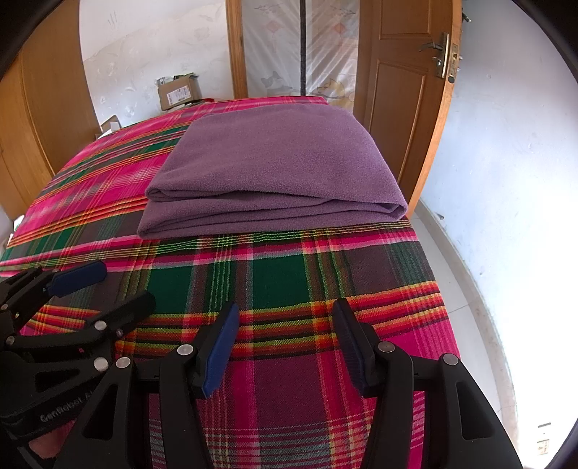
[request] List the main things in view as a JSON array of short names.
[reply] ["folded purple cloth", "plaid cover", "black gripper fingers", "brown wooden door", "cardboard box", "white wall"]
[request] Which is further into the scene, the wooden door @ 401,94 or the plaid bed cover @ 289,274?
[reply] wooden door
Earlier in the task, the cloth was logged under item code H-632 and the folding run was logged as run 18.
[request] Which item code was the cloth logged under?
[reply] The cloth was logged under item code H-632.
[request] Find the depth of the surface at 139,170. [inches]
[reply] 10.0
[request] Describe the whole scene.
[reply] A folded purple cloth lies on a surface covered with red, green and yellow plaid fabric. Black gripper fingers reach in from the bottom and left edges. Behind are a brown wooden door standing open, pale walls and a small cardboard box.
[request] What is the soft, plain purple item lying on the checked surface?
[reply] It is a folded piece of purple cloth.
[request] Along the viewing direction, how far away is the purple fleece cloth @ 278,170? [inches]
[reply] 6.2
